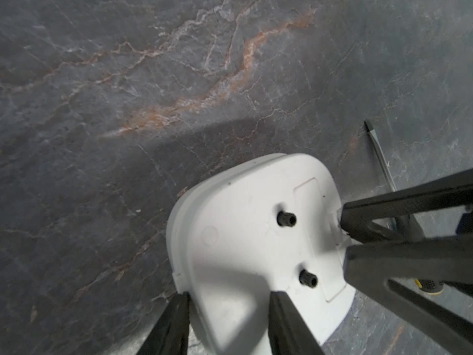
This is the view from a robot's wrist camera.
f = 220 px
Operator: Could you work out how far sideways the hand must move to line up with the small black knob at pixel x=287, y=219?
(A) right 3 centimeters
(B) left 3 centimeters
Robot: (A)
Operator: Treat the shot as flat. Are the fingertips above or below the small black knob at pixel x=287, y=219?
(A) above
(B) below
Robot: (B)
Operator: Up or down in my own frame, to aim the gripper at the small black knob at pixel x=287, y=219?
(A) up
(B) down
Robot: (A)
